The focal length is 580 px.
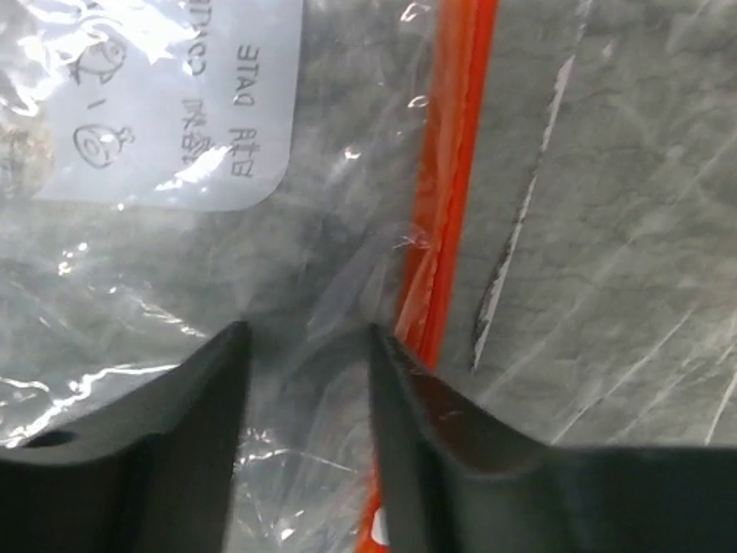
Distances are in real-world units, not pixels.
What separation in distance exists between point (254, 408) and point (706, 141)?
0.442 feet

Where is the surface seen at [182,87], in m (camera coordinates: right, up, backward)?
(-0.041, 0.041, -0.122)

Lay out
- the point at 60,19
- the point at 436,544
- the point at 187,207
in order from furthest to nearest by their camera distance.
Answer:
1. the point at 187,207
2. the point at 60,19
3. the point at 436,544

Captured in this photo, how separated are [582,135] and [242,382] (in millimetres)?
99

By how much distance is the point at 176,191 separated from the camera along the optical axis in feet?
0.43

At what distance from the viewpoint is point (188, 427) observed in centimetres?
8.7

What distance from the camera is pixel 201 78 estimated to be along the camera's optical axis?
0.401ft

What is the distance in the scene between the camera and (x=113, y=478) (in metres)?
0.06

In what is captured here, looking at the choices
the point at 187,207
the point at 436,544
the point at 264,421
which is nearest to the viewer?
the point at 436,544

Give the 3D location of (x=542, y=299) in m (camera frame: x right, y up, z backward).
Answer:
(0.046, -0.006, -0.156)

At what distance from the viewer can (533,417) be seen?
174mm

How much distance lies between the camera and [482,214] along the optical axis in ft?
0.47

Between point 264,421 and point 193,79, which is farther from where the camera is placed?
point 264,421

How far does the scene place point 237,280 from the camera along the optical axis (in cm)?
14.4

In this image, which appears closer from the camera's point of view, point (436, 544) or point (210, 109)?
point (436, 544)

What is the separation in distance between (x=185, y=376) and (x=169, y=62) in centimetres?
6.7

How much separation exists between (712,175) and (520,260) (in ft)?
0.17

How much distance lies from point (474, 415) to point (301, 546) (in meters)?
0.13

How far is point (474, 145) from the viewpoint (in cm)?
13.6

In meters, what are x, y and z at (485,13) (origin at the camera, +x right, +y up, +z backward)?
(0.025, 0.056, -0.123)

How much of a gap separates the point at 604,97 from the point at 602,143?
0.42 inches

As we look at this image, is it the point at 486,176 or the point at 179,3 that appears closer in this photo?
the point at 179,3

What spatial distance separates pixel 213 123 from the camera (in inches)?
4.99
